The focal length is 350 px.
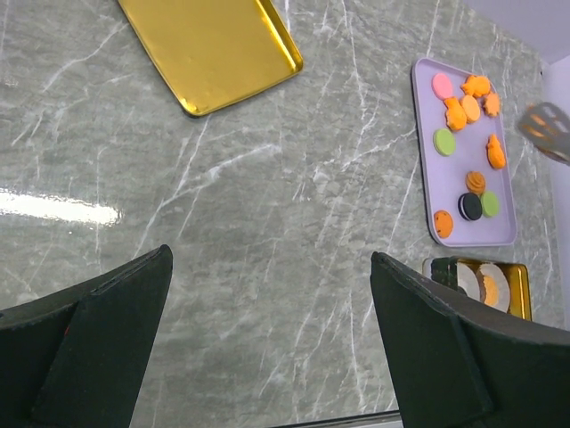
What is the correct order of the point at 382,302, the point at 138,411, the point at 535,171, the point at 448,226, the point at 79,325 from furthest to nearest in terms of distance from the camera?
the point at 535,171, the point at 448,226, the point at 138,411, the point at 382,302, the point at 79,325

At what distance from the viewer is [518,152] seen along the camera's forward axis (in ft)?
2.222

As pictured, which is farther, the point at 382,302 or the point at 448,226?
the point at 448,226

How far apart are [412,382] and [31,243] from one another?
1.045 ft

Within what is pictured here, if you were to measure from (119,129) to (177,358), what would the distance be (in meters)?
0.230

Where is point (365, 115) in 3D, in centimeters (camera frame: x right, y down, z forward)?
(11.7, -14.4, 49.6)

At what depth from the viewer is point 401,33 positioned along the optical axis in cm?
56.1

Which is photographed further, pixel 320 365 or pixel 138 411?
pixel 320 365

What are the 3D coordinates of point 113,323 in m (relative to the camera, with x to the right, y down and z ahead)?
(-0.049, 0.031, 0.100)

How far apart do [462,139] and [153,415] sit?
0.593 m

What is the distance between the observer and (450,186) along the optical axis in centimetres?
55.4

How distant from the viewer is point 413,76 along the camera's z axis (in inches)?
21.65

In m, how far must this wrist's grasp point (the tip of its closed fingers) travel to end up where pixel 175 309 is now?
0.227

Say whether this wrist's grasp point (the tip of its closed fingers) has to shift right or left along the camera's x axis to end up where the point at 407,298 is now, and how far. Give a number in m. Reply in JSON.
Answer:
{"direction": "right", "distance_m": 0.043}

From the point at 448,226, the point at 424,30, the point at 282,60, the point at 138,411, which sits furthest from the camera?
the point at 424,30

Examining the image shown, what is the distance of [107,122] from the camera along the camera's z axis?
335 millimetres

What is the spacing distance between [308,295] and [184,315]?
5.66 inches

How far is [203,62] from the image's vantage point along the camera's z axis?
1.280 ft

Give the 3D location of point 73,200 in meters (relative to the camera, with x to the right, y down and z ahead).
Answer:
(-0.190, -0.015, 0.312)

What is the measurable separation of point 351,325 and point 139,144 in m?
0.319

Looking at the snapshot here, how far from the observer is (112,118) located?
338mm

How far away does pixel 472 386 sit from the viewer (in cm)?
7.0

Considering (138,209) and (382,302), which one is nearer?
(382,302)

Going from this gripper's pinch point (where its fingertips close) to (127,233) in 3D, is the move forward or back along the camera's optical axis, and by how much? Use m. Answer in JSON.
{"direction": "forward", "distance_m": 0.180}

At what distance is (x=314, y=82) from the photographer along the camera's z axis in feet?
1.518

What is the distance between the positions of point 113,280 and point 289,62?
40.6cm

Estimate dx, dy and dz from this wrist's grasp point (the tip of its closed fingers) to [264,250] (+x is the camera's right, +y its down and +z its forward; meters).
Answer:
(-0.015, 0.020, 0.243)
